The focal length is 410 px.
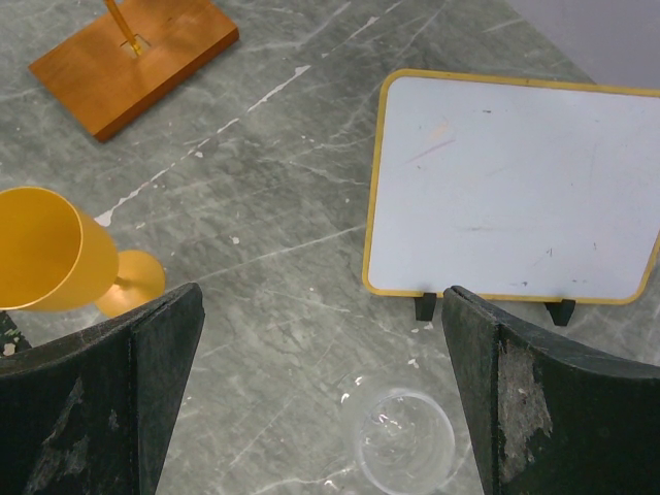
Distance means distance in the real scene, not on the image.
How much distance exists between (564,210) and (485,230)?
0.257 feet

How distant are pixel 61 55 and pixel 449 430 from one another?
549 mm

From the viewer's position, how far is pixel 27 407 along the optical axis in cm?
6.2

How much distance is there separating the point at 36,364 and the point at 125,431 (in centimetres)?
3.0

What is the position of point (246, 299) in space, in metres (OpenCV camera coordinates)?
(-0.095, 0.058, 0.425)

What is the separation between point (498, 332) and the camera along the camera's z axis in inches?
4.01

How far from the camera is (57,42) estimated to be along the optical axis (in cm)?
48.5

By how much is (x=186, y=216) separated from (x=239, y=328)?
0.137 m

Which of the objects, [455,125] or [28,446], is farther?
[455,125]

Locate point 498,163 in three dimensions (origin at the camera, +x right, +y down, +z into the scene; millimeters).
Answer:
(147, -74, 368)

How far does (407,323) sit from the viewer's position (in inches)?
16.90

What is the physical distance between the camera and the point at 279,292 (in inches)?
16.89

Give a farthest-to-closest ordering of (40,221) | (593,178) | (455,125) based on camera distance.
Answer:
(593,178) → (455,125) → (40,221)

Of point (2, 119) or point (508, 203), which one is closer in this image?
point (508, 203)

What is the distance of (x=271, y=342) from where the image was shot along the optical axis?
0.416m

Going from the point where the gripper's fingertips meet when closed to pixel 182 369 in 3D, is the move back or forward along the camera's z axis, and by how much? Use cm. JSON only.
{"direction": "back", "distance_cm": 2.2}

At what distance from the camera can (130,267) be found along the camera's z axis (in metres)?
0.419

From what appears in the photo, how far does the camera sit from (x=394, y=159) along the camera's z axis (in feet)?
1.189

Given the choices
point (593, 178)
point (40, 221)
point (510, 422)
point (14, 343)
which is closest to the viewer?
point (510, 422)

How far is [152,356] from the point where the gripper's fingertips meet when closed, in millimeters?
65

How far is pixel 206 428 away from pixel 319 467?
0.116 m

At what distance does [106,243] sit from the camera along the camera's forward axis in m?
0.296

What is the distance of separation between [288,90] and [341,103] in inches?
2.63

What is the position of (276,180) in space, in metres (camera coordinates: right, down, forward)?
(-0.069, -0.072, 0.459)

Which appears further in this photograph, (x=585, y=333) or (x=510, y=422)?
(x=585, y=333)

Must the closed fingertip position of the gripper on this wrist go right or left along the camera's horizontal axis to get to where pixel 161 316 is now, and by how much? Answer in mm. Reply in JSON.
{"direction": "left", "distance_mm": 46}

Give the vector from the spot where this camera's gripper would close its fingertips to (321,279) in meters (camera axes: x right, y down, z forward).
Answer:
(-0.015, 0.021, 0.286)
